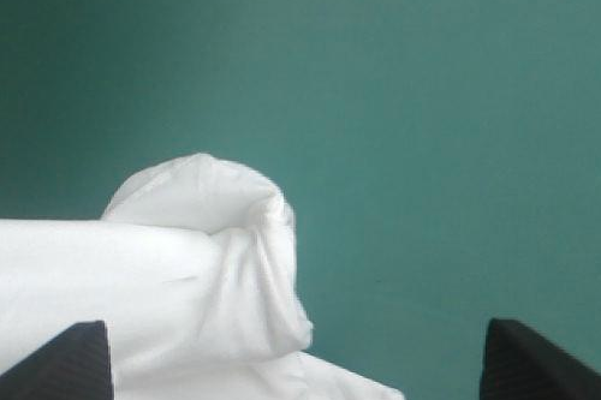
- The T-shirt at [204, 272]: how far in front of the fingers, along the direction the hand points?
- approx. 86 mm
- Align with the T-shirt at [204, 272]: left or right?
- left
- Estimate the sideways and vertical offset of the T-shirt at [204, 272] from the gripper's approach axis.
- left by 31 mm / down by 23 mm
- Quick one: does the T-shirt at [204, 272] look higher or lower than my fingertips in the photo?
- higher
